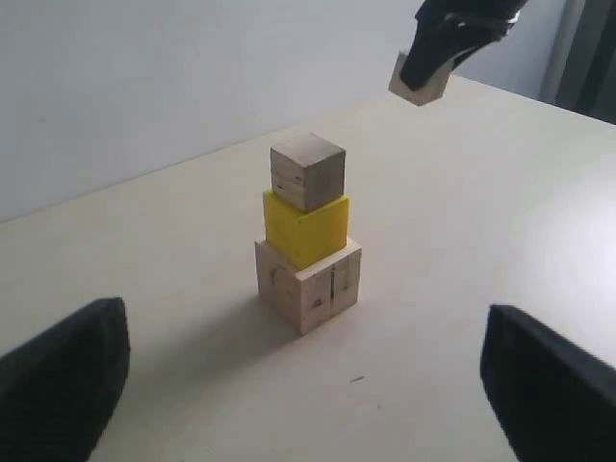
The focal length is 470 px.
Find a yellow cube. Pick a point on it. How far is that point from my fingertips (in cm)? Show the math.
Where the fingertips would meet: at (312, 336), depth: about 12.0 cm
Yellow cube: at (306, 238), depth: about 43.5 cm
Ahead = object depth - fingertip depth = 43.5 - 12.0 = 31.5 cm
Right of the fingertips: about -0.1 cm
Down from the fingertips: about -0.6 cm
Distance = sqrt(ahead^2 + right^2 + down^2) = sqrt(31.5^2 + (-0.1)^2 + (-0.6)^2) = 31.5 cm
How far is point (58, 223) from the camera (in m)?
0.65
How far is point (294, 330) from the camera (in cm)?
48.9
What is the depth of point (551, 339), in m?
0.10
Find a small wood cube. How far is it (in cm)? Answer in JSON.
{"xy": [306, 163], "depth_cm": 40.5}
